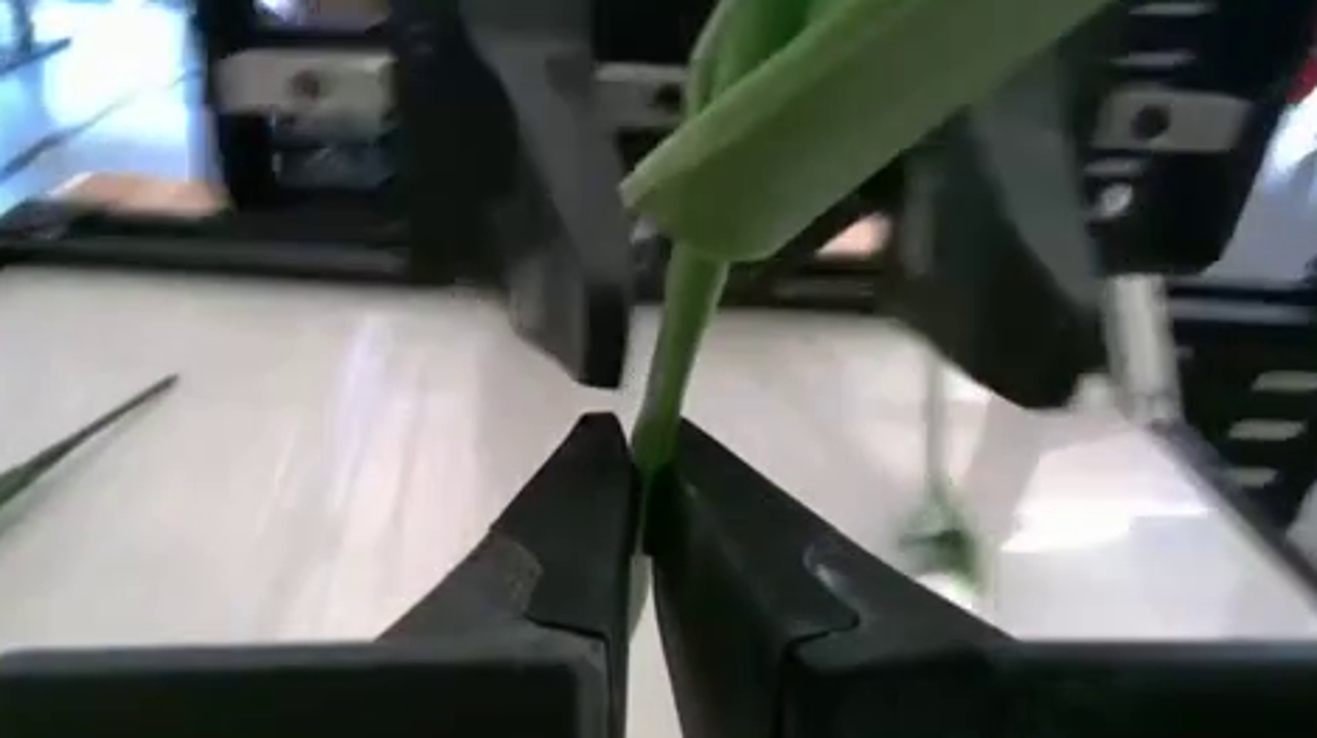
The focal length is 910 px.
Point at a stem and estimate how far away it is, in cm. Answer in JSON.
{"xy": [697, 270], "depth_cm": 9.0}
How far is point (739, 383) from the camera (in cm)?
55.4
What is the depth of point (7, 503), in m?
0.414
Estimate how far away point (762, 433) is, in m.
0.509
